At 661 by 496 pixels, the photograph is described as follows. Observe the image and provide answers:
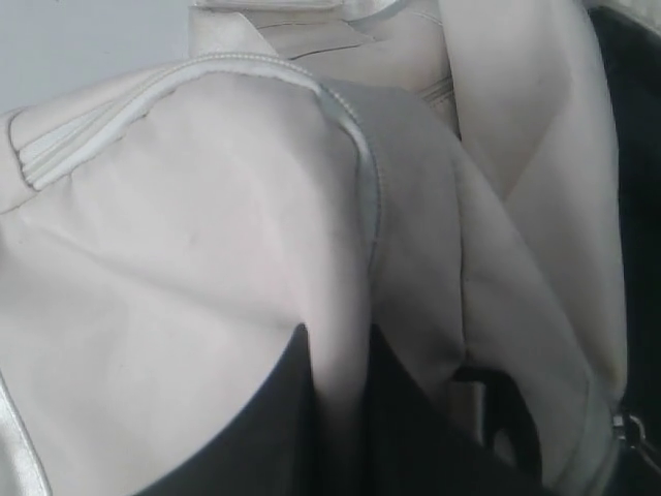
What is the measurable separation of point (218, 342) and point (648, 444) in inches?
10.48

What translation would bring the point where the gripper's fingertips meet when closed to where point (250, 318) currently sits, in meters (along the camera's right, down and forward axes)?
(-0.025, -0.004, 0.033)

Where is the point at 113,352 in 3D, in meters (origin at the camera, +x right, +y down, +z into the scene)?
(-0.086, 0.051, 0.204)

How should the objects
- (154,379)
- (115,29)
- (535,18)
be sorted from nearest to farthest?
(154,379) < (535,18) < (115,29)

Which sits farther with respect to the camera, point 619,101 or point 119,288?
point 619,101

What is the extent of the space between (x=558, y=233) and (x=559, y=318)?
0.043m

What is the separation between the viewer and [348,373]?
0.094 metres

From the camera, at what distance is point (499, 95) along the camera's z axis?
0.283m

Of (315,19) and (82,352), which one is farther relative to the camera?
(315,19)

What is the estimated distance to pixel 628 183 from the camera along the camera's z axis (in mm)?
367

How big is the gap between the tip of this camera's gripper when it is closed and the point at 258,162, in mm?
59

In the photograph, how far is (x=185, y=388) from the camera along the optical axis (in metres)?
0.173

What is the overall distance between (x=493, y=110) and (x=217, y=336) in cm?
20.3

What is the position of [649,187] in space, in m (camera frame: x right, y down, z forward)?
(0.222, -0.026, 0.356)

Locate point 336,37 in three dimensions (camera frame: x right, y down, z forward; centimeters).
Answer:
(0.5, -13.5, 36.7)

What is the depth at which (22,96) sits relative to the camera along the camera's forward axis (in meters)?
0.326

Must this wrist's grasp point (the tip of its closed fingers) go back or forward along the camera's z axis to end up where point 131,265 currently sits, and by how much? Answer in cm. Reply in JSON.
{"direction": "forward", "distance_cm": 8.3}

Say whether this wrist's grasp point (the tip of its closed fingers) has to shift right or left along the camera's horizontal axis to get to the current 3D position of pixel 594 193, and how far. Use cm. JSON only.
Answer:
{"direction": "right", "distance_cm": 12.0}

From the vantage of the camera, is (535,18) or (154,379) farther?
(535,18)

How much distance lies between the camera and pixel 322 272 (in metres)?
0.111

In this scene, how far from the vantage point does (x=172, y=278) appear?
185 millimetres

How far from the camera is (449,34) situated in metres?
0.321

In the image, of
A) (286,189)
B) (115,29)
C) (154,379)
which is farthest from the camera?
(115,29)

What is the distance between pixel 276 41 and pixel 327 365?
1.012ft

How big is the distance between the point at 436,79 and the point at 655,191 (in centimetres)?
17.2

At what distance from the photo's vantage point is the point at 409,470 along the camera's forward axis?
0.064 metres
